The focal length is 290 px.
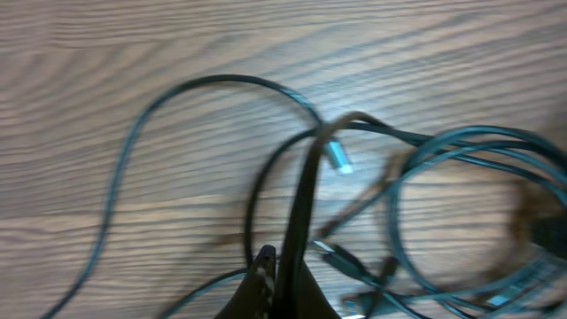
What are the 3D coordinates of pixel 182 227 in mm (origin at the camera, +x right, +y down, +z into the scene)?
(-74, 49, 208)

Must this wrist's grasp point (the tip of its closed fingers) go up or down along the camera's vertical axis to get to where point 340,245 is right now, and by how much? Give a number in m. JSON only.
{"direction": "down", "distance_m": 0.028}

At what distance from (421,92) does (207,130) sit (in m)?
0.161

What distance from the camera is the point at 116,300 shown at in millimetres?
206

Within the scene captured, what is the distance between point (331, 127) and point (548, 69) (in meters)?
0.171

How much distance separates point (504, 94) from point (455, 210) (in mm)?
95

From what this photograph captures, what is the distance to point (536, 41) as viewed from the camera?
217mm

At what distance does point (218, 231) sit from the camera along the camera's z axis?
0.683ft

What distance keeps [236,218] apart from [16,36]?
21.5 centimetres

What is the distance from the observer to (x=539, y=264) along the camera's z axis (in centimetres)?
19.2

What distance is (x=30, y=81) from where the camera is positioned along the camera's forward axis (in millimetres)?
214

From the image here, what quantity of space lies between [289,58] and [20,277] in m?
0.252

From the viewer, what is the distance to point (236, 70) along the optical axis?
0.702ft

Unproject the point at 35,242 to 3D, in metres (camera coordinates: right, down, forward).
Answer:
(-0.181, 0.060, 0.207)

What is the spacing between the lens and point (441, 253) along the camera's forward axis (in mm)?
208

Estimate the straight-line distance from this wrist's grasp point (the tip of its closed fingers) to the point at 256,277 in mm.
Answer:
26

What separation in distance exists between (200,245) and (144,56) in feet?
0.482

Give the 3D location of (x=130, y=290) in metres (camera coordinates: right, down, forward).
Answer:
(-0.111, 0.094, 0.206)

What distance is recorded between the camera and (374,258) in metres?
0.208

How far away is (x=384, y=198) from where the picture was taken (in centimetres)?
21.0

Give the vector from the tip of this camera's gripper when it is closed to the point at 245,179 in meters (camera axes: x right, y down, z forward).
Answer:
(-0.027, -0.020, 0.115)

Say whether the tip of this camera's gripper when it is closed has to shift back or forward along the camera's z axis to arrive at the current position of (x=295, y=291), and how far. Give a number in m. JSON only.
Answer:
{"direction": "back", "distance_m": 0.030}
